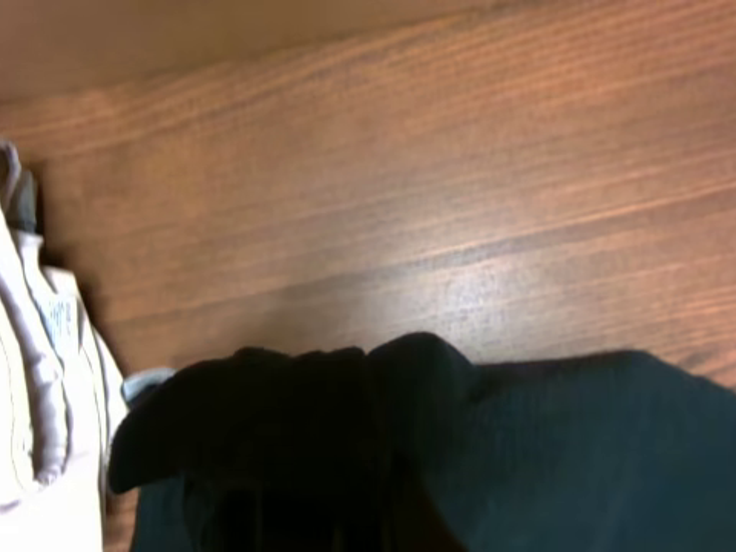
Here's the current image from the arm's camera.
Estimate the distance between the camera and the spot at pixel (284, 137). In millimetres, please.
Answer: approximately 333 millimeters
Camera-to-spot at pixel (105, 523) range? In millimetres, please.
Answer: approximately 295 millimeters
depth of the spot at pixel (338, 183)
In millimetres, please.
Answer: approximately 327 millimeters
Any idea how far the spot at pixel (284, 137) is from the spot at pixel (338, 183)? In millimetres, please.
Answer: approximately 49 millimeters
What depth does the camera see the spot at pixel (220, 262) at? In millimetres, please.
Answer: approximately 320 millimeters
